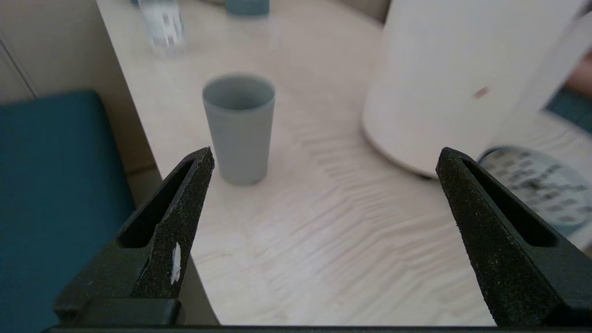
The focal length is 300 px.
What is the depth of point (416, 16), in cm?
30.1
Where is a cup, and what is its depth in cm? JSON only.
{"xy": [238, 127], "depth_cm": 29.6}
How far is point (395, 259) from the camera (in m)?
0.31
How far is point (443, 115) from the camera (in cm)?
32.6
